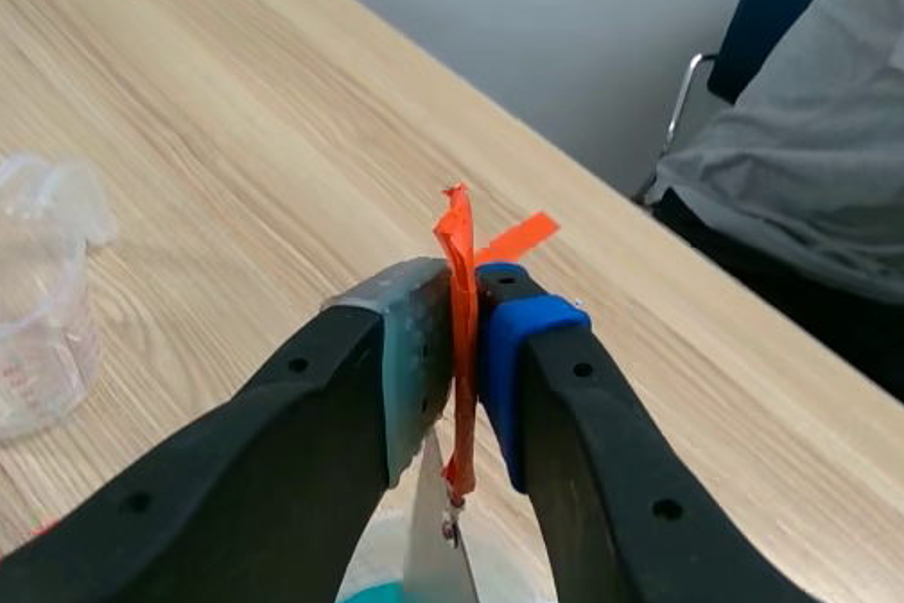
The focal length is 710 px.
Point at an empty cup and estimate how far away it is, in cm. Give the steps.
Location: (15, 295)
Opposite edges: (26, 155), (26, 435)
Size in pixels = 435 - 155 = 280 px
Real size ≈ 13.1 cm
Distance = focal length × real size / size in pixels = 710 × 13.1 / 280 = 33.2 cm
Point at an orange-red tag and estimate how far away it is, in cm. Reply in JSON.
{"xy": [458, 316], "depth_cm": 12.0}
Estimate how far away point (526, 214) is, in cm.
49.1
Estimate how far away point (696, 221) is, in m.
0.748
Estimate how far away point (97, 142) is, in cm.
45.5
